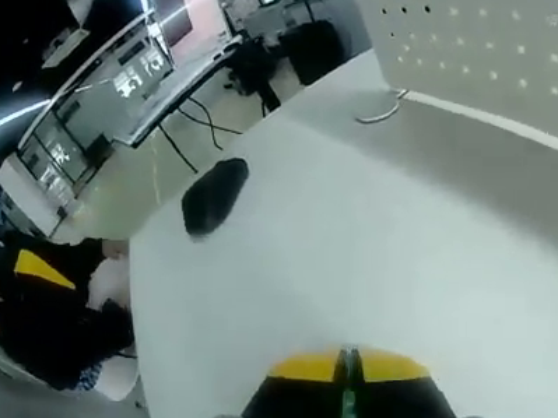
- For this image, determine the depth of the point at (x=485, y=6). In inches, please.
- 4.8 inches.
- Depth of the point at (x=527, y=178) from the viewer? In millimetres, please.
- 146 millimetres.
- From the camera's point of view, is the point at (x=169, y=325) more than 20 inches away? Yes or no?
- No.
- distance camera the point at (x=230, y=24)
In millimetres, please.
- 437 millimetres.
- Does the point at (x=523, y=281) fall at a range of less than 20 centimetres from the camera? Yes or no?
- Yes.
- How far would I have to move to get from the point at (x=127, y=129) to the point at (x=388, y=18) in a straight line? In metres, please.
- 0.505 metres.
